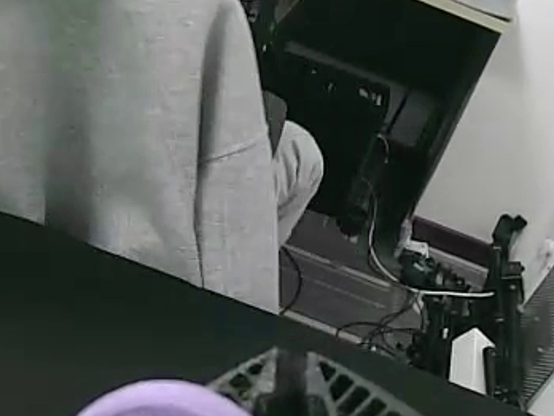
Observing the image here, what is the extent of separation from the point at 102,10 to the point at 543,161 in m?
1.360

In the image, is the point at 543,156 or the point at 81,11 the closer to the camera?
the point at 81,11

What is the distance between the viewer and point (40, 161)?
0.696 metres

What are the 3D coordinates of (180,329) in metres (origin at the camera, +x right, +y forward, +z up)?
(-0.073, 0.553, -0.092)

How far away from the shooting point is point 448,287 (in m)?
1.658

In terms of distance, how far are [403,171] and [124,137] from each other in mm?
1299

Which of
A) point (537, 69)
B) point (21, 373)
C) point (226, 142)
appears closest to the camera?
point (21, 373)

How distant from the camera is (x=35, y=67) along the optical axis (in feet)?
2.098

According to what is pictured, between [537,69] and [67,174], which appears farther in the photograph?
[537,69]

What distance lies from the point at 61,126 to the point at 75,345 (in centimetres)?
23.3

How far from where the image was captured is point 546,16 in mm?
1624

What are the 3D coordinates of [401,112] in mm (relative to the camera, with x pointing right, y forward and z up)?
(310, 1777, 237)

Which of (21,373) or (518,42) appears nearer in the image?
(21,373)

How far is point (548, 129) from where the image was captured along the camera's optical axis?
1.676 metres

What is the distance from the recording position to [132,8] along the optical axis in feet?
1.943

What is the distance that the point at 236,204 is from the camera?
710 millimetres

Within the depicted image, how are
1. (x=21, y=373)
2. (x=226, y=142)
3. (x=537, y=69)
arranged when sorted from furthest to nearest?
(x=537, y=69) > (x=226, y=142) > (x=21, y=373)

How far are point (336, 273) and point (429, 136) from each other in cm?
42.0

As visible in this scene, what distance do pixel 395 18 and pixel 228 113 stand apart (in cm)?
108.4

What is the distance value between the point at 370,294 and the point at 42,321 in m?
1.213

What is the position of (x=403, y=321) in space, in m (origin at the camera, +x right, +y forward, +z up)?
(0.290, 1.624, -0.260)

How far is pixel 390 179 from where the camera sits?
1.895 m

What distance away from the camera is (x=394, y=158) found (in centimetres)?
185.8
